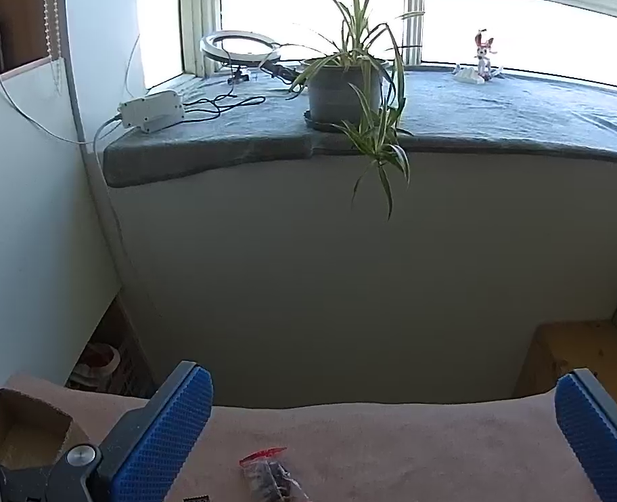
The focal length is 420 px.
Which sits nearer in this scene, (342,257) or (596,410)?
(596,410)

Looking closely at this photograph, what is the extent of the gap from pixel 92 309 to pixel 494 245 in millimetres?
839

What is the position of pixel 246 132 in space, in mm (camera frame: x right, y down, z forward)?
(-114, -207, 715)

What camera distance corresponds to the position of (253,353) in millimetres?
920

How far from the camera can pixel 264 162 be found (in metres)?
0.70

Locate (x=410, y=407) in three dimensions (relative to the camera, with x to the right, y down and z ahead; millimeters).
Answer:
(111, 177, 437)

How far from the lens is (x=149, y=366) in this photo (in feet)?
3.24

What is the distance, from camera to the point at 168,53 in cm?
138.1

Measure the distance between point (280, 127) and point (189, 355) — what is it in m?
0.56

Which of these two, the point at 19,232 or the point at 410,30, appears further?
the point at 410,30

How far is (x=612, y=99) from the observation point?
3.908 ft

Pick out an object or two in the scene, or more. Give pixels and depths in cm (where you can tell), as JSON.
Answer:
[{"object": "white box", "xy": [152, 109], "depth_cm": 75.5}, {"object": "clear red-edged packet", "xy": [275, 484]}, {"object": "pink cloth-covered table", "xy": [480, 465], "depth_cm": 36.3}, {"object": "ring light", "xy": [234, 49]}, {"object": "potted plant", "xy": [347, 84], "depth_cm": 66.1}, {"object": "empty cardboard box", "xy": [17, 433]}]

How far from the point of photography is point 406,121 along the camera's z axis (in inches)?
29.14

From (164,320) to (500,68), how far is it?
5.028 ft

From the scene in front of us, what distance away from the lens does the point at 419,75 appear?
51.99 inches

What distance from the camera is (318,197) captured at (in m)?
0.72

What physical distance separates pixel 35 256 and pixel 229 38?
106.5 cm

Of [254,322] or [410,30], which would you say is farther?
[410,30]
